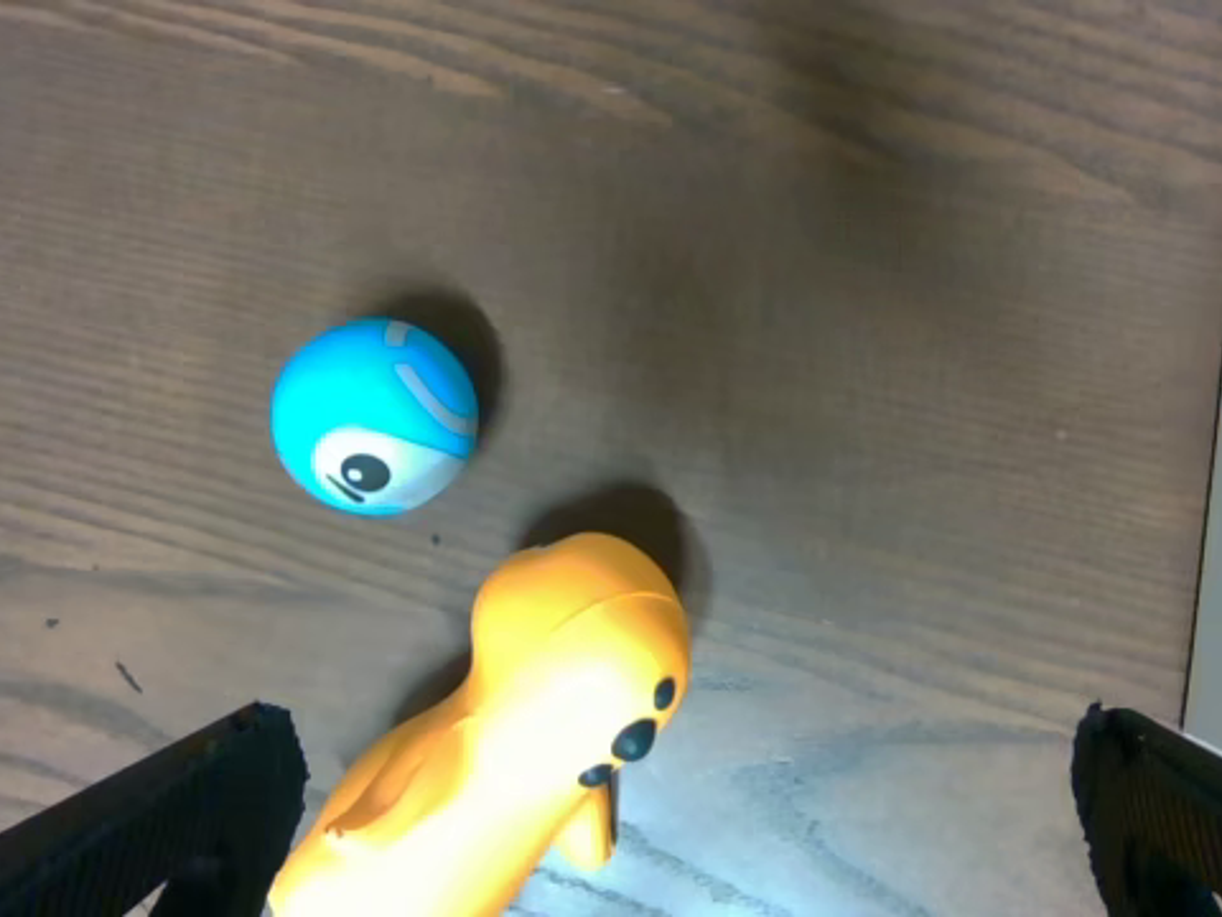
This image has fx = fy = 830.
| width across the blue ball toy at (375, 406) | 0.055 m. |
